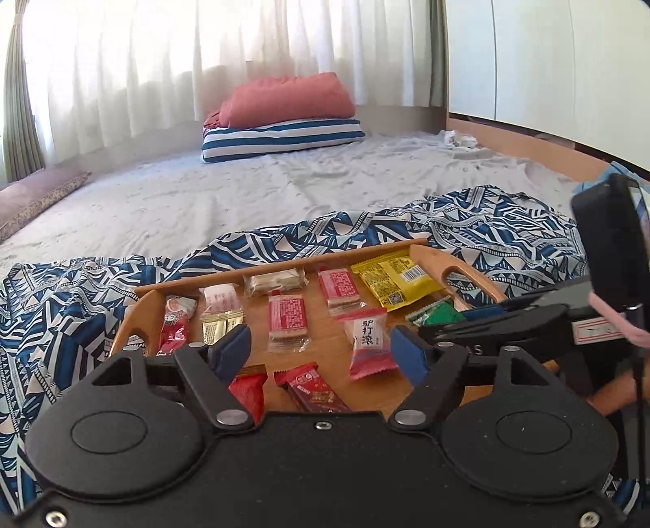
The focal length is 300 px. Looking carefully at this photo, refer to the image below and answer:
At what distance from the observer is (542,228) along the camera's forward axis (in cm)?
46.8

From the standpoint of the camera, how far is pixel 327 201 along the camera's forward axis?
1.993ft

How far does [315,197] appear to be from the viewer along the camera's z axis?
627 mm

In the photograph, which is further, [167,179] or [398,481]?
[167,179]

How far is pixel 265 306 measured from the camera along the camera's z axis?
30.8 centimetres

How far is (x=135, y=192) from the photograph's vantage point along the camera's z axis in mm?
791

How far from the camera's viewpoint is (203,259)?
14.93 inches

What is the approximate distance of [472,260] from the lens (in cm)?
38.0

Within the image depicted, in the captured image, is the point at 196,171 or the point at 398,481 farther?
the point at 196,171

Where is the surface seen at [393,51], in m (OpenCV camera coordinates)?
(0.376, -1.104, 1.339)

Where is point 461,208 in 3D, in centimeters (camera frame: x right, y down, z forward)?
(25.8, -9.0, 52.2)

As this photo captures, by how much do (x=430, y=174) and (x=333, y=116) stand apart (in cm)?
57.3

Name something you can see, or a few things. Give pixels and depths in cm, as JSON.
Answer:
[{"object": "yellow packet", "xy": [396, 280], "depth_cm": 32.3}, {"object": "green packet", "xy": [439, 315], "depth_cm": 25.1}, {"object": "wooden tray", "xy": [280, 265], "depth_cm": 35.1}, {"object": "grey bed", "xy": [203, 194], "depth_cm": 69.0}, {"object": "pink-and-white candy packet", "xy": [368, 345], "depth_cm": 23.1}]

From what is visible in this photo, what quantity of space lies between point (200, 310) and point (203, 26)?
1410 millimetres

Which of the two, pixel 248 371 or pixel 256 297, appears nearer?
pixel 248 371

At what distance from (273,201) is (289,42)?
3.650ft

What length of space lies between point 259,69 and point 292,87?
328mm

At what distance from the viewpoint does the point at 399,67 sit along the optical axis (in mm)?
1389
